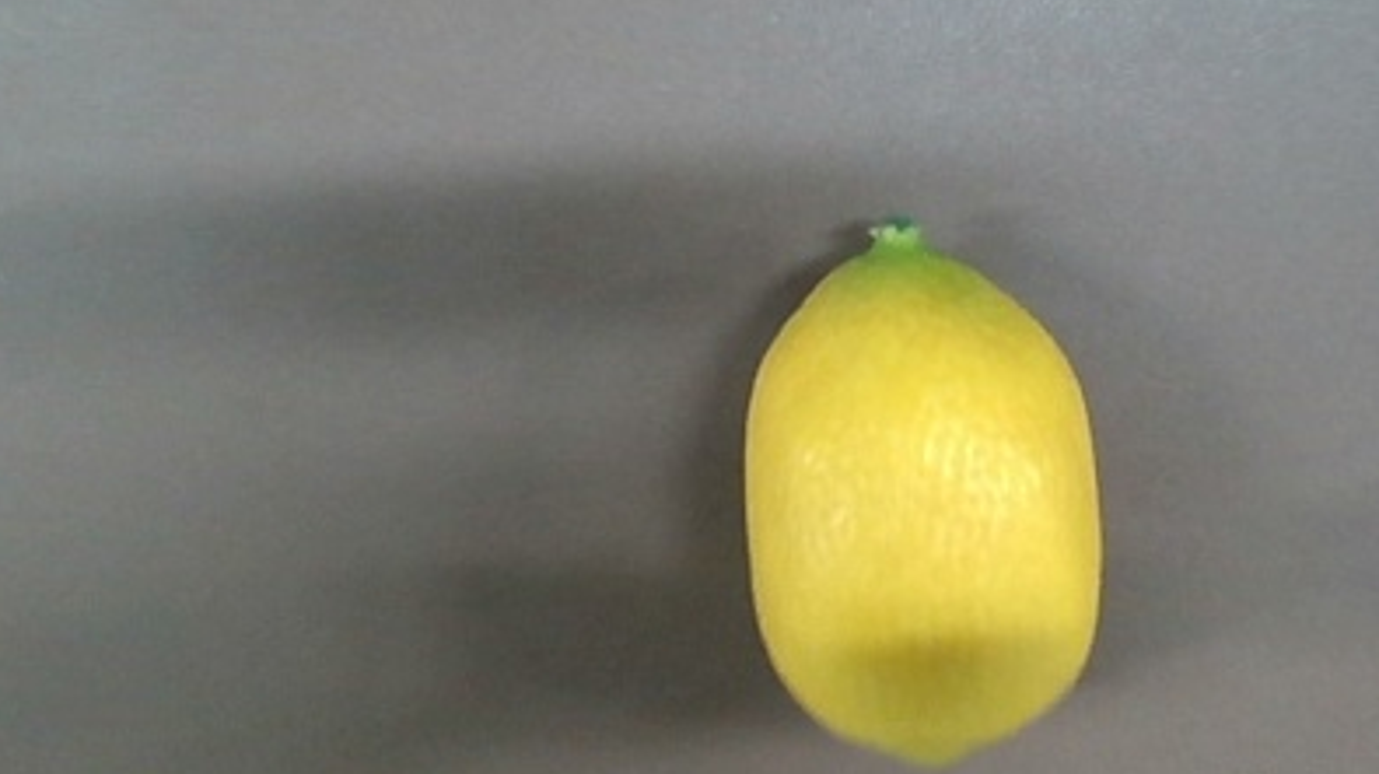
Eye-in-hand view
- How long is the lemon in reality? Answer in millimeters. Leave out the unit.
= 89
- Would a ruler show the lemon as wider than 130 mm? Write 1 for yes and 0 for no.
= 0
